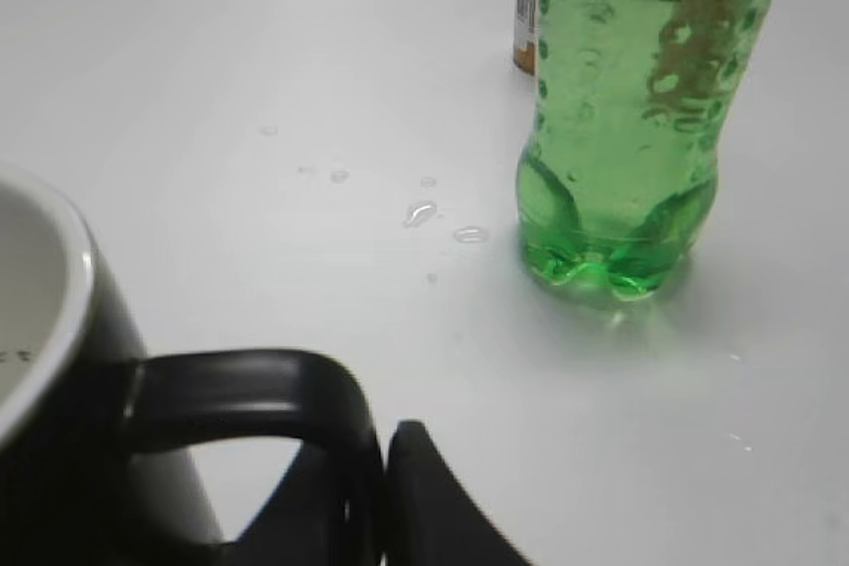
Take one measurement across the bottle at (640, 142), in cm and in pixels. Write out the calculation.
True span ≈ 5.2 cm
Edges: (535, 128), (715, 152)
Apparent span = √((715 − 535)² + (152 − 128)²) = 182 px
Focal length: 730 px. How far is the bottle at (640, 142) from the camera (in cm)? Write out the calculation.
Distance from the camera = focal length × true span ÷ apparent span = 730 × 5.2 ÷ 182 = 20.9 cm
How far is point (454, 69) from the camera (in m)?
0.374
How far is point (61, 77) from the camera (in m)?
0.412
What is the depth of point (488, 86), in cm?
35.7
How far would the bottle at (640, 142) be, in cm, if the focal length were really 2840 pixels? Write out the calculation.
Distance from the camera = focal length × true span ÷ apparent span = 2840 × 5.2 ÷ 182 = 81.1 cm
